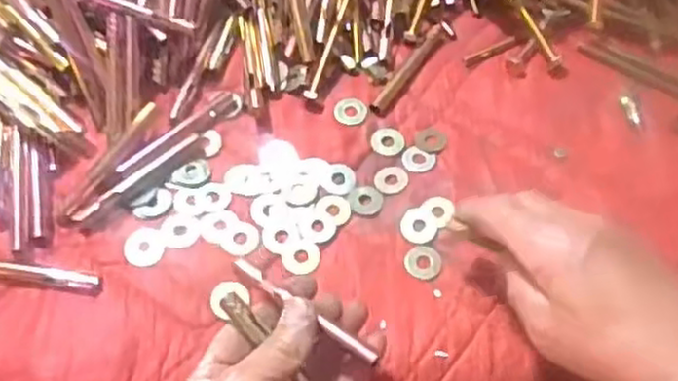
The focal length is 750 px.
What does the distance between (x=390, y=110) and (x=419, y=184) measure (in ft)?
0.206

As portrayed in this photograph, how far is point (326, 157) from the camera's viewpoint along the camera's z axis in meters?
0.486

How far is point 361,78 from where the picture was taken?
0.517 m

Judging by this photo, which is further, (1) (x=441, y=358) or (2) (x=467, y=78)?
(2) (x=467, y=78)

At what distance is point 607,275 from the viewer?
0.326 metres

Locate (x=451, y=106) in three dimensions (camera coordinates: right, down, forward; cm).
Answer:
(7.8, -5.8, 51.3)

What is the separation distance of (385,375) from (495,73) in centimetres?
23.7

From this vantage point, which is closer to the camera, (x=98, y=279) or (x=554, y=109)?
(x=98, y=279)

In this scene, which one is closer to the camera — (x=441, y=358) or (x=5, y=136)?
(x=441, y=358)

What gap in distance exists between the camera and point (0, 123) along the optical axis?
0.474 meters

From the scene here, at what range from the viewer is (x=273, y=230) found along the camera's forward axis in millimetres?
454

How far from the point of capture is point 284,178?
47.3 cm

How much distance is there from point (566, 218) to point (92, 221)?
0.275 meters

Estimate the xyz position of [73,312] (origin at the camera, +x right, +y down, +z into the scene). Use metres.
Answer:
(-0.146, 0.067, 0.426)

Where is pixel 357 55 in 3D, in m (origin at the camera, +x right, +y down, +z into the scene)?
(0.013, -0.095, 0.525)

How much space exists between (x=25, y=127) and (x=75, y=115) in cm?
3.2

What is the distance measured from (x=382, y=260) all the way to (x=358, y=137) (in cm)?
9.1

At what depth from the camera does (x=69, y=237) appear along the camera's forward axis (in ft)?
1.504

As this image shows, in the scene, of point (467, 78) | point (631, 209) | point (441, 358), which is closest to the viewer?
point (441, 358)

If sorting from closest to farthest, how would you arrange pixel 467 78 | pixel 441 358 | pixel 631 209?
pixel 441 358 < pixel 631 209 < pixel 467 78

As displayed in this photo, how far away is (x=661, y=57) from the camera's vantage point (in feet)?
1.763

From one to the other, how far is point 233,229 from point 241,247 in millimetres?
13

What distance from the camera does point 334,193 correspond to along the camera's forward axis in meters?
0.470
